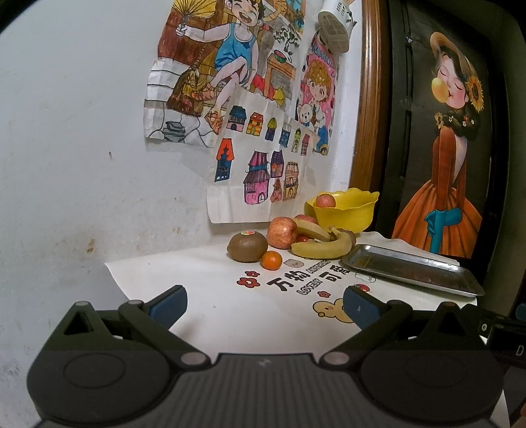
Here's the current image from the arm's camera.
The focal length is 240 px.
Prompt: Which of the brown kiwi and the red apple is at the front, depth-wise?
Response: the brown kiwi

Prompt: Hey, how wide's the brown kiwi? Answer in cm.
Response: 7 centimetres

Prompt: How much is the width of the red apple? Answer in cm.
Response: 6 centimetres

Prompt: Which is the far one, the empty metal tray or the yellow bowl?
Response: the yellow bowl

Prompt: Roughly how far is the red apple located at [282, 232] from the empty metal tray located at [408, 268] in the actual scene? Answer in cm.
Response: 29 centimetres

